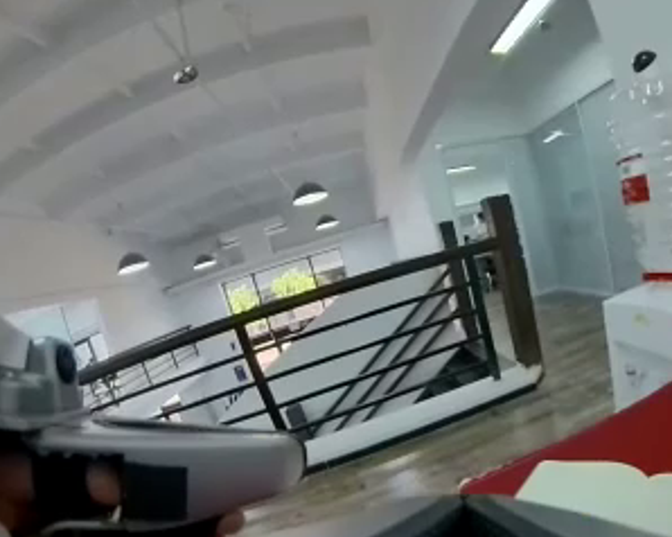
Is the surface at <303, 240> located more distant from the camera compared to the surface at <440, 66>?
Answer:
Yes
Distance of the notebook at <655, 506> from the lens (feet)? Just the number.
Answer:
0.6
